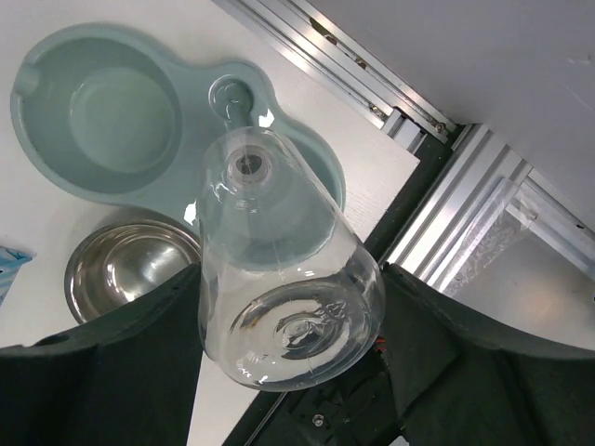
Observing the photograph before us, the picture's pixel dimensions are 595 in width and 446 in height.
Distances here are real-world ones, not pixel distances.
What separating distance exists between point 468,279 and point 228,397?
1.063 ft

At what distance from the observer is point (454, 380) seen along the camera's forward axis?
0.075 meters

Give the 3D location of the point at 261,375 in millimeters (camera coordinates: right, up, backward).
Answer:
(-14, -56, -136)

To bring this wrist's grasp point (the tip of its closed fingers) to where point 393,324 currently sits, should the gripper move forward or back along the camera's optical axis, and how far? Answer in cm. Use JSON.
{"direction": "back", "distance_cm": 2.8}

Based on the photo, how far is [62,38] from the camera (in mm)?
272

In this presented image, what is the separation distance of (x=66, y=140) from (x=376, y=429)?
0.368 meters

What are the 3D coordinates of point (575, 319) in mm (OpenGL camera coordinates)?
(382, -126, -494)

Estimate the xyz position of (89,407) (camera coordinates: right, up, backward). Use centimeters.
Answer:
(-3.5, -3.0, -6.0)

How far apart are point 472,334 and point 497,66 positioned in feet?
0.940

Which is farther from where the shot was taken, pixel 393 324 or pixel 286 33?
pixel 286 33

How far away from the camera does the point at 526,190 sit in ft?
1.415

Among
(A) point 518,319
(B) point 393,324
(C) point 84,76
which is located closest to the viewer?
(B) point 393,324

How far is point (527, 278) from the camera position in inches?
18.22

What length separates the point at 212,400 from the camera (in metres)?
0.424

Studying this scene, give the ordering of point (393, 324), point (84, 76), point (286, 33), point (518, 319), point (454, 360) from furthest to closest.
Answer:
point (518, 319)
point (286, 33)
point (84, 76)
point (393, 324)
point (454, 360)

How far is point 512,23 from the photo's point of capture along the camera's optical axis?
9.34 inches

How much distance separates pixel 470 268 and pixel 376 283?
356 millimetres

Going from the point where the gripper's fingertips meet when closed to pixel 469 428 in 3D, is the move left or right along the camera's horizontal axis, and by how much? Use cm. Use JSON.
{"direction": "right", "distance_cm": 3.5}

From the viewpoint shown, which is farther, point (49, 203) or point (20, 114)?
point (49, 203)

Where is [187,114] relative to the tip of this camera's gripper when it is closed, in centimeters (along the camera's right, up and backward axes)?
(-9.0, 11.0, -14.7)

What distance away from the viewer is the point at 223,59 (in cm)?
33.7

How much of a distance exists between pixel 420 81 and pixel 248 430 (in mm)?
457

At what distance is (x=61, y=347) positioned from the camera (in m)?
0.063

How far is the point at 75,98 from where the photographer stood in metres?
0.321

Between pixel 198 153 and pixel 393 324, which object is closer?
pixel 393 324

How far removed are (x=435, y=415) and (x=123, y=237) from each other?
32.0cm

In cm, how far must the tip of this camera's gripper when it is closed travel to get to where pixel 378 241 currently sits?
28.8
